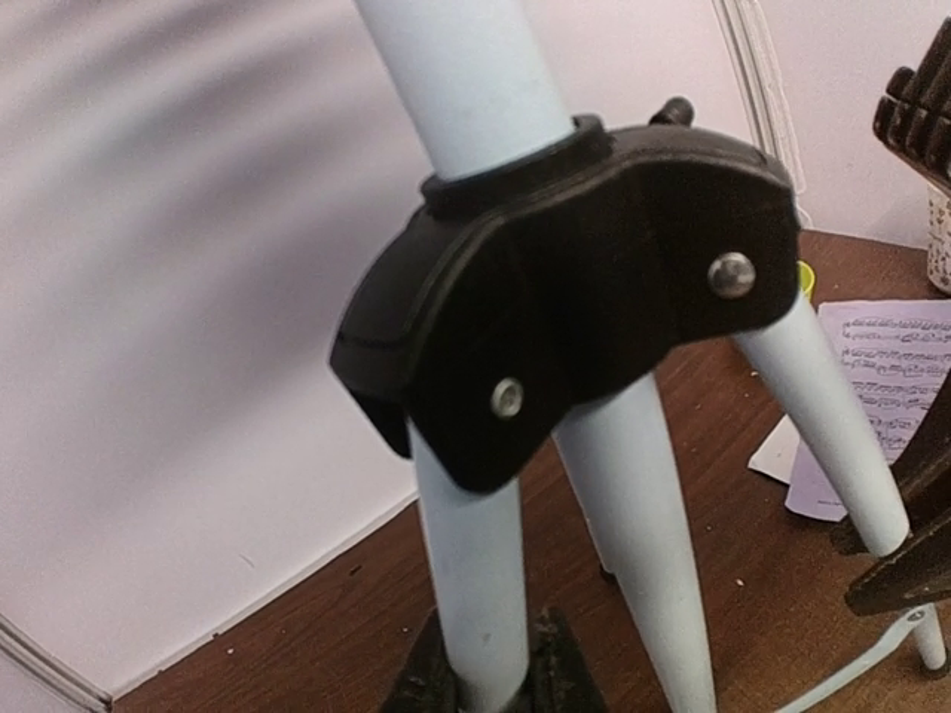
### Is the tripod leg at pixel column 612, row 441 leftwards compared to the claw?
nope

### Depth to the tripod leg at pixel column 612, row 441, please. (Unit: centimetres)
The camera sees the tripod leg at pixel column 612, row 441 at a depth of 7.1 cm.

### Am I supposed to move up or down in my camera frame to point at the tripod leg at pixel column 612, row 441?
To aim directly at the tripod leg at pixel column 612, row 441, the end effector must shift, in its own camera frame, up.

